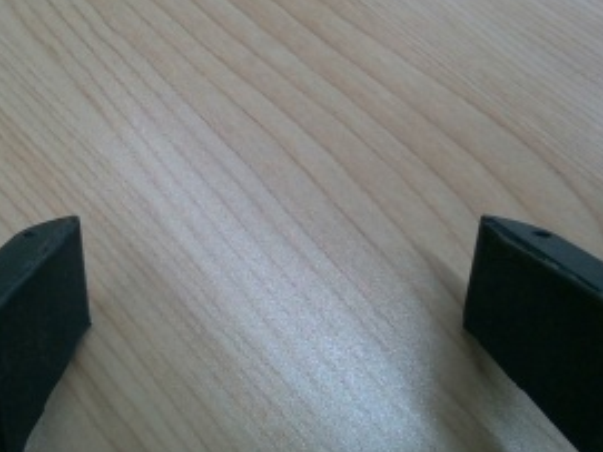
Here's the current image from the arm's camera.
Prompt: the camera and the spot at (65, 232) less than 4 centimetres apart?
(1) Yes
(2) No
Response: 2

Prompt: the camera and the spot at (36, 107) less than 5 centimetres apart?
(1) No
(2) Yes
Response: 1

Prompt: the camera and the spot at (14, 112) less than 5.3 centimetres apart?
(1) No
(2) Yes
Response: 1

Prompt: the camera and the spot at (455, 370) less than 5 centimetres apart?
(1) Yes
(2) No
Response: 2

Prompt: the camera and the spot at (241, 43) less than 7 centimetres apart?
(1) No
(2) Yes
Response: 1

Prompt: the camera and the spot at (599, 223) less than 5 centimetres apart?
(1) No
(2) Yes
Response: 1

